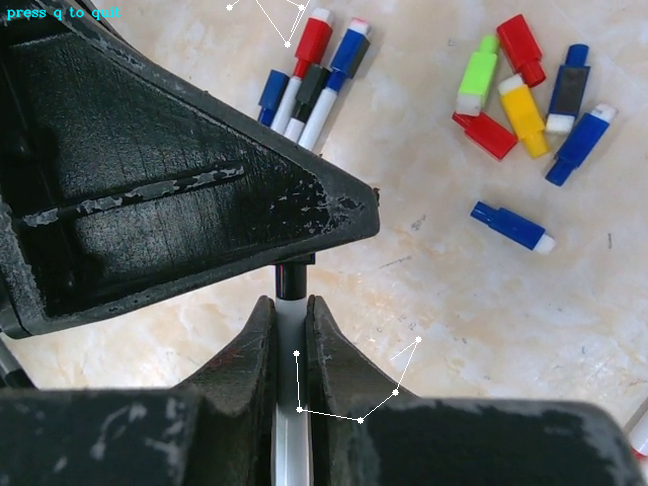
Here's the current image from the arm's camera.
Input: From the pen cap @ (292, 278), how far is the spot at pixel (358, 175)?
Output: 14.8 cm
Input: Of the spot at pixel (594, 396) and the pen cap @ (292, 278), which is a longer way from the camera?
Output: the spot at pixel (594, 396)
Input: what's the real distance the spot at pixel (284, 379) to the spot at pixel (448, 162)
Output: 18.2 cm
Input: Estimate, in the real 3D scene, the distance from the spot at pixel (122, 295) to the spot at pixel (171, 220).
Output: 2.0 cm
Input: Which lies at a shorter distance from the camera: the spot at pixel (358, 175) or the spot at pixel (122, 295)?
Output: the spot at pixel (122, 295)
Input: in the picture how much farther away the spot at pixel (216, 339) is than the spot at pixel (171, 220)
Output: 19.8 cm
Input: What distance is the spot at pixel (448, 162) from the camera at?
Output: 23.9 cm
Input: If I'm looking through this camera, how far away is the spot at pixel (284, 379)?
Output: 8.9 cm
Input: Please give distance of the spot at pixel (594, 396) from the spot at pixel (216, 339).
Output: 22.1 cm
